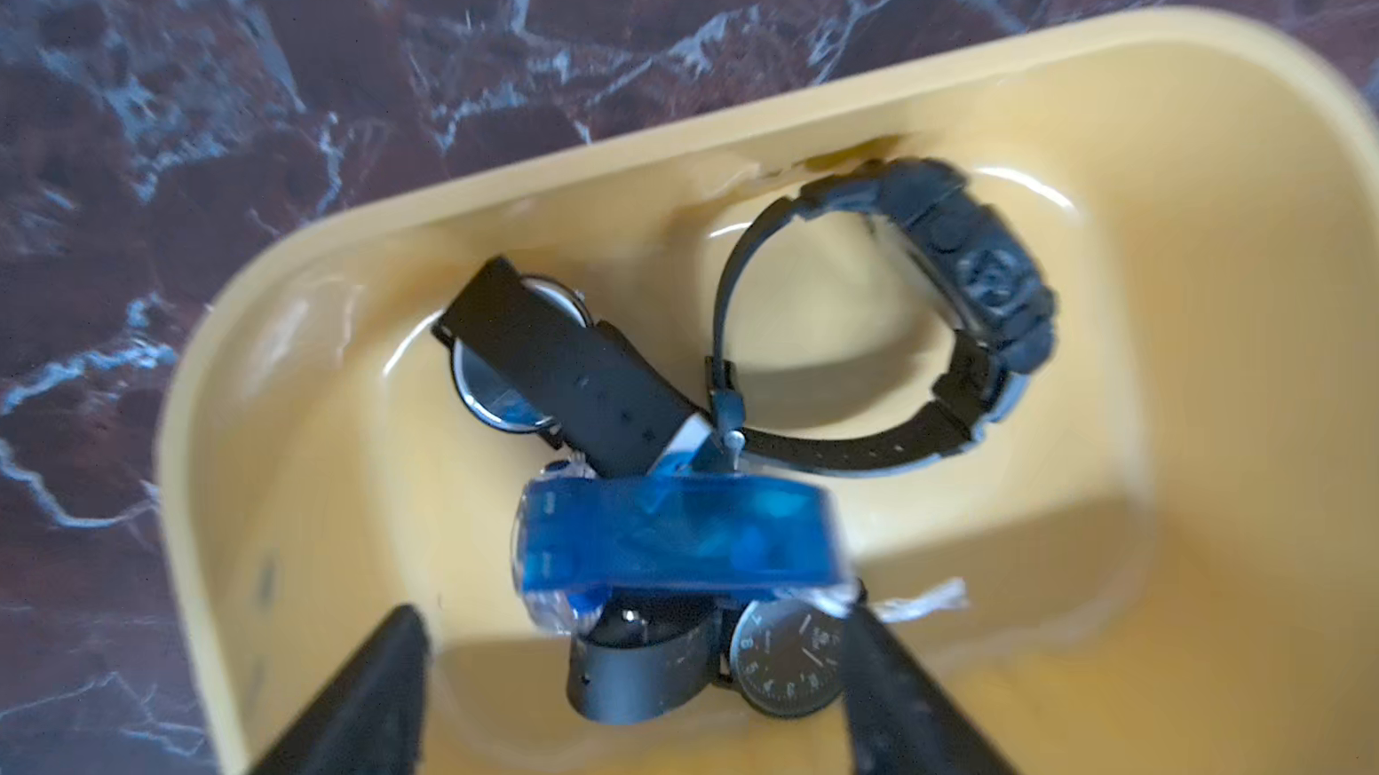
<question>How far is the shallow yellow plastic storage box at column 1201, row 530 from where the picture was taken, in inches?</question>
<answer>Approx. 6.3 in.</answer>
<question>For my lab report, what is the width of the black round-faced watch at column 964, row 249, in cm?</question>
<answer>Approx. 8.1 cm.</answer>
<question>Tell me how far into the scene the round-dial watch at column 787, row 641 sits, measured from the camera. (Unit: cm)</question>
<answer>Approx. 16.6 cm.</answer>
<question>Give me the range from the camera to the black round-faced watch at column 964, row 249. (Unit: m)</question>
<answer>Approx. 0.125 m.</answer>
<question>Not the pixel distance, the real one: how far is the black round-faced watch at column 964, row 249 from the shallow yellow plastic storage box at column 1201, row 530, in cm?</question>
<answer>Approx. 11.4 cm.</answer>
